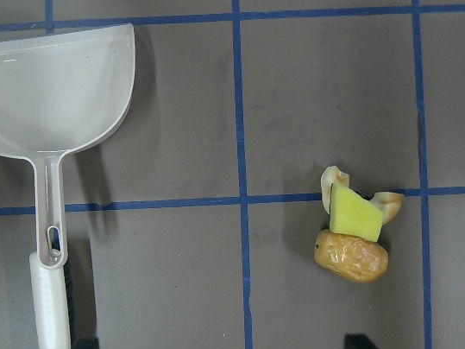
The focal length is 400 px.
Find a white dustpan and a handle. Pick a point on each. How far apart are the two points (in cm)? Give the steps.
White dustpan: pixel (36, 100), depth ~ 51.5 cm
Handle: pixel (47, 282), depth ~ 46.4 cm
Offset across the image ~ 22.5 cm
Depth offset = 51.5 - 46.4 = 5.1 cm
Distance = sqrt(offset across the image**2 + depth offset**2) = sqrt(22.5**2 + 5.1**2) = 23.1 cm
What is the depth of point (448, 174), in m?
0.524
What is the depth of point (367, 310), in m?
0.527
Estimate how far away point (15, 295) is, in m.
0.523
